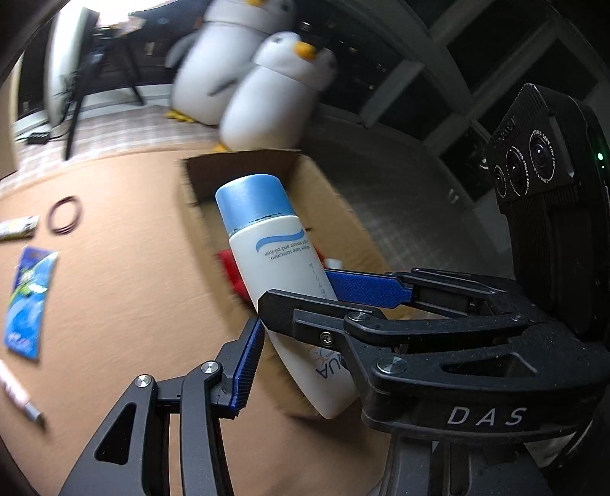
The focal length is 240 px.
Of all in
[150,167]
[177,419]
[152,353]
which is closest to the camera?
[177,419]

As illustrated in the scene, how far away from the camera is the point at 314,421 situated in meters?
0.199

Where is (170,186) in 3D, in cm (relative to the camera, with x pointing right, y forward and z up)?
(-17.0, 24.8, 9.2)

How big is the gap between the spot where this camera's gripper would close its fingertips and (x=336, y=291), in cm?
2.7

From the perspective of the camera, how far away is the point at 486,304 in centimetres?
8.9

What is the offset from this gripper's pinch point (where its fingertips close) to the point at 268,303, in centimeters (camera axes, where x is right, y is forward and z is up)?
(-1.6, -2.9, 1.6)

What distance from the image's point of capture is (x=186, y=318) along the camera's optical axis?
0.192 m

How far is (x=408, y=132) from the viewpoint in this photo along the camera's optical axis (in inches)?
39.71

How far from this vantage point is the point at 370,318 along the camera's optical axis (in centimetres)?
7.1

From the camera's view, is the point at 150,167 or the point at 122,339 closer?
the point at 122,339

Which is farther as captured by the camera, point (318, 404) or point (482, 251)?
point (482, 251)

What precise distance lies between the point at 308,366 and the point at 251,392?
115mm

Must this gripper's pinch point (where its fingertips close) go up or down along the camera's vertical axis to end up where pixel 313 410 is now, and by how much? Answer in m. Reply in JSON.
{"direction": "down", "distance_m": 0.072}

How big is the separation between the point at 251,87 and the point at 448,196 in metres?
0.978

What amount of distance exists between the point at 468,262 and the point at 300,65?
2.375 ft

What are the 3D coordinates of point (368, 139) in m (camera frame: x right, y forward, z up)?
(0.206, 0.687, 0.403)

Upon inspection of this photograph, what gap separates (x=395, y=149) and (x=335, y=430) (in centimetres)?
91.3

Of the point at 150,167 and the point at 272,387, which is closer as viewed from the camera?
the point at 272,387

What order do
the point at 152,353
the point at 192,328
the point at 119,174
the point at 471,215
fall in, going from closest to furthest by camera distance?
the point at 152,353
the point at 192,328
the point at 119,174
the point at 471,215

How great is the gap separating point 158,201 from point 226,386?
0.808 feet

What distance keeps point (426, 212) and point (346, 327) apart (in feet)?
2.145

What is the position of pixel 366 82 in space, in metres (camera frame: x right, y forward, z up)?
(0.197, 0.589, 0.584)

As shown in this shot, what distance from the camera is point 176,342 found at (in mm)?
177

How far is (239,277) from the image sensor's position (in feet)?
0.688

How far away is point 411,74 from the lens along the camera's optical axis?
53.5 cm

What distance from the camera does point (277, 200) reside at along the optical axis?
0.405 feet

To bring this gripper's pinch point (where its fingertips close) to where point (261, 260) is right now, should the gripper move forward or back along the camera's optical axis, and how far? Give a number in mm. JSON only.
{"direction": "back", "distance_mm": 18}
